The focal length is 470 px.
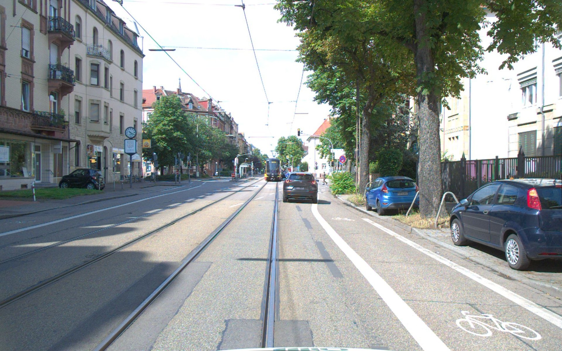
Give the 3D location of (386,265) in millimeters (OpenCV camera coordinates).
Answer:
(1708, 1503, 8004)

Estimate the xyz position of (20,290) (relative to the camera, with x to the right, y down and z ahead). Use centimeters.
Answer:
(-339, 144, 605)

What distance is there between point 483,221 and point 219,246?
5.29 meters

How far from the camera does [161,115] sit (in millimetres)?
78672

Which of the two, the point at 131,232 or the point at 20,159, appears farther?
the point at 20,159

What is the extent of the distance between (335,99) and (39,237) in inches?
1120

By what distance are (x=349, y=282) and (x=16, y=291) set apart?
4.44 meters

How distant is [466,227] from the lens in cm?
1028

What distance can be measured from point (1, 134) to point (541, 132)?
32.0 meters

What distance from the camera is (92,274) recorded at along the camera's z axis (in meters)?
7.03

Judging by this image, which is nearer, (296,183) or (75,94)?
(296,183)

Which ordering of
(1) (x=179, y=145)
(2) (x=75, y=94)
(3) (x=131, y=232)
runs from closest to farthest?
(3) (x=131, y=232) → (2) (x=75, y=94) → (1) (x=179, y=145)

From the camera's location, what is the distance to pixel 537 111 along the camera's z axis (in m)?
26.9

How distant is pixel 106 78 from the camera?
146 ft

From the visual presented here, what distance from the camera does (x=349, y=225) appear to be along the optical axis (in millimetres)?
14334

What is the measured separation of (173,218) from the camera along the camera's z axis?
15.4 meters

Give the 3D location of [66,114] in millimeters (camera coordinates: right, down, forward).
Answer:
(-17768, -4504, 38357)

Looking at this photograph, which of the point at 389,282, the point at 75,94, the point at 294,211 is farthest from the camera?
the point at 75,94

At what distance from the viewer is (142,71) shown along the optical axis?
59809mm

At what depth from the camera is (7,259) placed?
813cm

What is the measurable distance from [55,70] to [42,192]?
11467 millimetres

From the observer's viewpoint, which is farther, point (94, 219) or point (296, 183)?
point (296, 183)

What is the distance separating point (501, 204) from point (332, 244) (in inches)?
136
